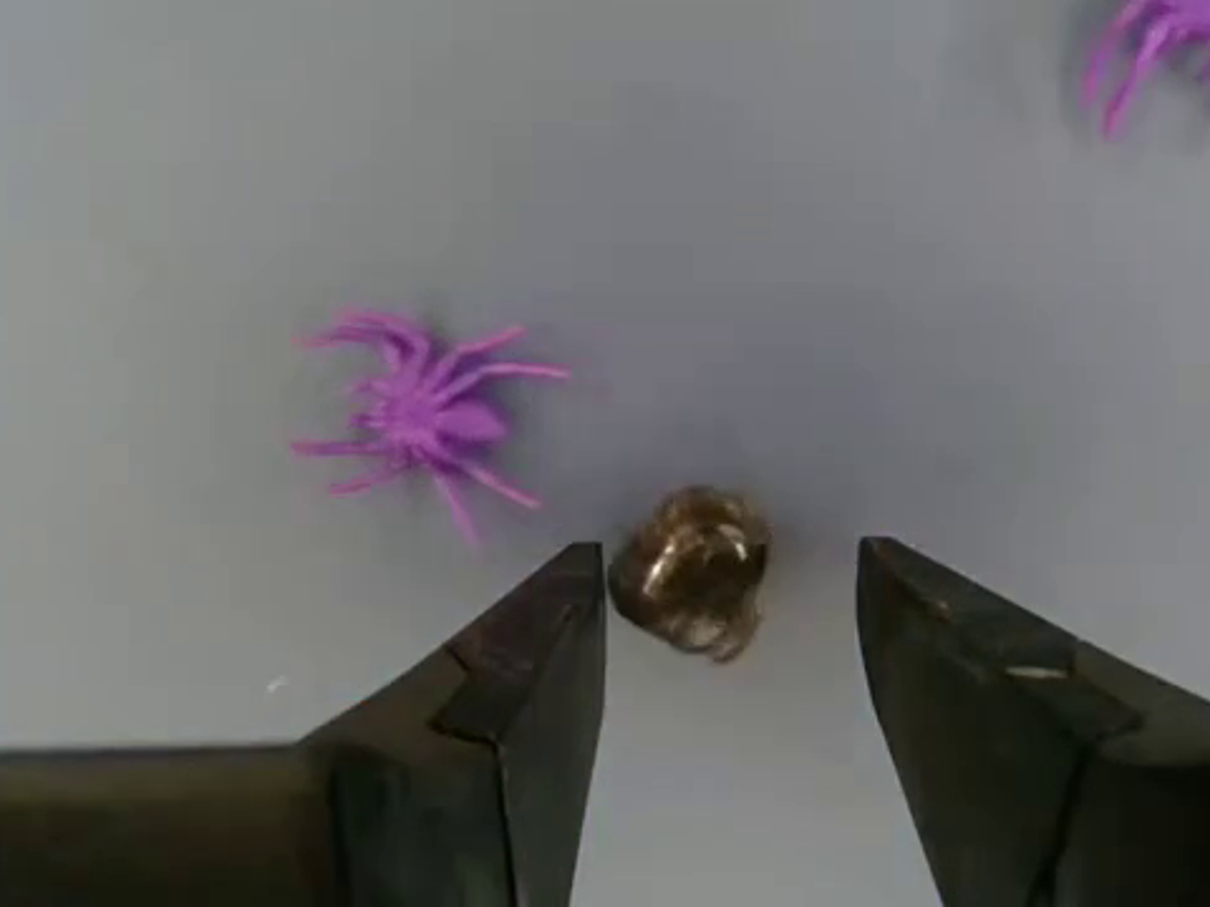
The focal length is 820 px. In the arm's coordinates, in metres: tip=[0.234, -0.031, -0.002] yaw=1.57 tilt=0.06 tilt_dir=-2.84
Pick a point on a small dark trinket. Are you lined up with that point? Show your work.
Small dark trinket: pixel (691, 568)
Where the gripper would land: (725, 593)
Error right in the picture ≈ -0.005 m
Error up in the picture ≈ 0.005 m
Picture right, in the arm's axes = (cos(yaw), sin(yaw)) = (cos(1.57), sin(1.57)) = (0.001, 1.000)
Picture up, in the arm's axes = (-sin(yaw), cos(yaw)) = (-1.000, 0.001)
Move = error right × picture right + error up × picture up = -0.005 × (0.001, 1.000) + 0.005 × (-1.000, 0.001) = (-0.005, -0.005) m
New position = tip + move = (0.234, -0.031) + (-0.005, -0.005) = (0.229, -0.036) m
Length of the move = √((-0.005)² + (-0.005)²) = 0.007 m
Lined up (within 0.02 m)? 0.007 < 0.02, so yes
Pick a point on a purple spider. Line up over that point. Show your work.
Purple spider: pixel (424, 411)
Where the gripper would land: (725, 593)
Error right in the picture ≈ -0.038 m
Error up in the picture ≈ 0.025 m
Picture right, in the arm's axes = (cos(yaw), sin(yaw)) = (cos(1.57), sin(1.57)) = (0.001, 1.000)
Picture up, in the arm's axes = (-sin(yaw), cos(yaw)) = (-1.000, 0.001)
Move = error right × picture right + error up × picture up = -0.038 × (0.001, 1.000) + 0.025 × (-1.000, 0.001) = (-0.025, -0.038) m
New position = tip + move = (0.234, -0.031) + (-0.025, -0.038) = (0.209, -0.069) m
Length of the move = √((-0.025)² + (-0.038)²) = 0.045 m
Already lined up (within 0.02 m)? 0.045 ≥ 0.02, so no
